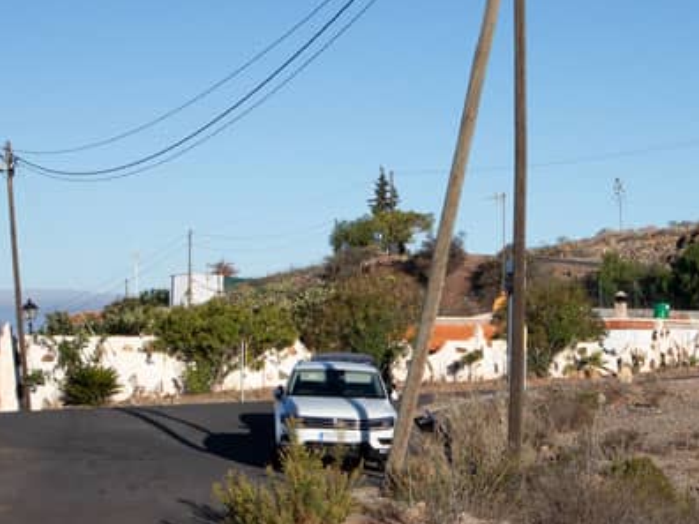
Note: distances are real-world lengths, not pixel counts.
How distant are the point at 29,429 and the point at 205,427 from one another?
3835 mm

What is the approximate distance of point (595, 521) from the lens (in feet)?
41.4

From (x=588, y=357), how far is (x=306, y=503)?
34229 millimetres

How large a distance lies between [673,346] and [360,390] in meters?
25.5

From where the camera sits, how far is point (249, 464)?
24.9 meters

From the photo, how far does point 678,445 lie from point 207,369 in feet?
95.0

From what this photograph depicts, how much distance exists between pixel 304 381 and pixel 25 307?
27979mm

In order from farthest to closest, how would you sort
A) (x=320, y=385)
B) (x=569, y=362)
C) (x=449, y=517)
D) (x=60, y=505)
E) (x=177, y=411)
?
(x=569, y=362) → (x=177, y=411) → (x=320, y=385) → (x=60, y=505) → (x=449, y=517)

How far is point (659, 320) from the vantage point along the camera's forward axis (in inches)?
2058

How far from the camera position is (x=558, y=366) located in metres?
46.6

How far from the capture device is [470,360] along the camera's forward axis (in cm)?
4709

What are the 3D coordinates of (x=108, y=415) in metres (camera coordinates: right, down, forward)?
(-5.91, 3.80, 38.21)

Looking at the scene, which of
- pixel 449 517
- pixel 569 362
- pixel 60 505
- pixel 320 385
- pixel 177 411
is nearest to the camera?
pixel 449 517

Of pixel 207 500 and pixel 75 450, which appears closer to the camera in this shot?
pixel 207 500

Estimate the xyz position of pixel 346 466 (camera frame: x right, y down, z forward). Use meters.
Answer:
(-0.02, 3.14, 23.11)

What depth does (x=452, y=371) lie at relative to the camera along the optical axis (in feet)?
155

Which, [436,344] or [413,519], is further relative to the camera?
[436,344]

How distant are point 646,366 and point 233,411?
1558cm

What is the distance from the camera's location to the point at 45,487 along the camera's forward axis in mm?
21576

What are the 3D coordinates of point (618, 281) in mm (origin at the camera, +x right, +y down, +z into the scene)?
(14181, 1062, 77551)

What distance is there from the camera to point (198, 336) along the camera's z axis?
47.9 metres

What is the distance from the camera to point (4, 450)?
28.0 metres

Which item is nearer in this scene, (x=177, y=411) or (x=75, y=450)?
(x=75, y=450)
